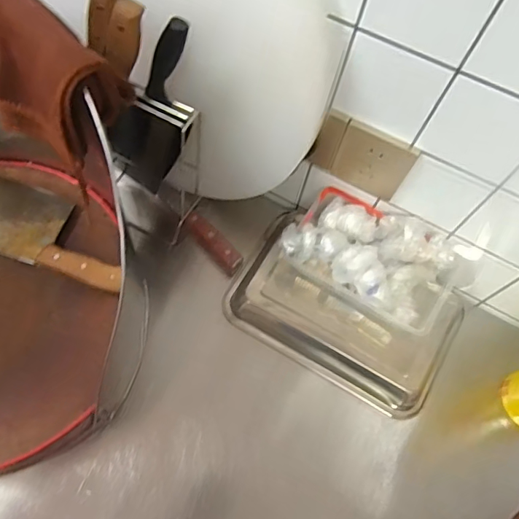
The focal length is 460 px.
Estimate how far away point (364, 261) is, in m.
0.543
